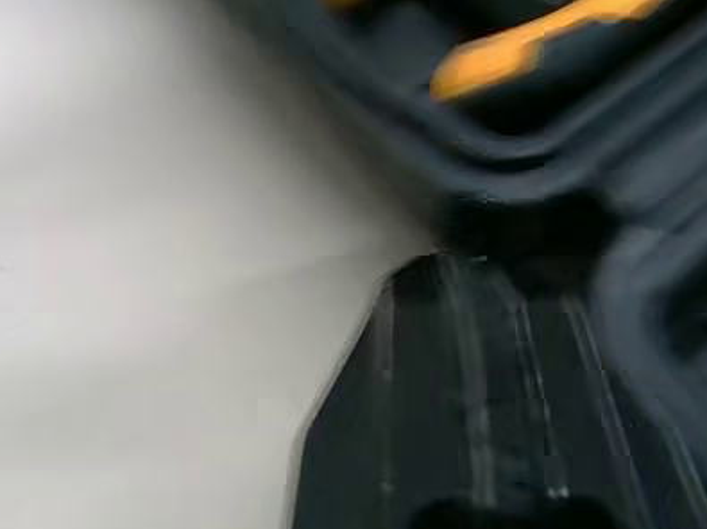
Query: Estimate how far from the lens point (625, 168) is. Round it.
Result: 4 in
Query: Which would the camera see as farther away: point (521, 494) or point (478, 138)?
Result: point (478, 138)
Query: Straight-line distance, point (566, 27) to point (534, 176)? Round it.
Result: 1 in
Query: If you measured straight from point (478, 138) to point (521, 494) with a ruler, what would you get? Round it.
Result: 2 in
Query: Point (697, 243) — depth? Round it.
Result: 3 in
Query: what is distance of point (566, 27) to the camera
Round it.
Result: 4 in
